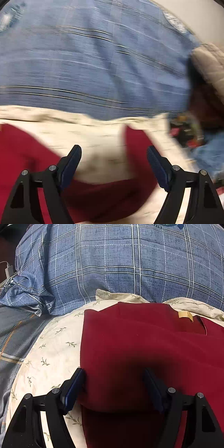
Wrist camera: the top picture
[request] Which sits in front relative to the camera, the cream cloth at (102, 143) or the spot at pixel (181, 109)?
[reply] Should be the cream cloth at (102, 143).
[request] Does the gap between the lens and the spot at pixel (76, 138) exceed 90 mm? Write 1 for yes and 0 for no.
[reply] 1
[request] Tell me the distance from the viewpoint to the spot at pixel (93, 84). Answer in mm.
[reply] Maybe 220 mm.
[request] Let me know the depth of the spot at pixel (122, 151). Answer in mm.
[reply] The spot at pixel (122, 151) sits about 185 mm away.
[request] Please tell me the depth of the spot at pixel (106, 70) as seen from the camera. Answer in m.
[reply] Estimated at 0.212 m.
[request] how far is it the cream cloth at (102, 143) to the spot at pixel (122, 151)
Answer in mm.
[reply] ~41 mm
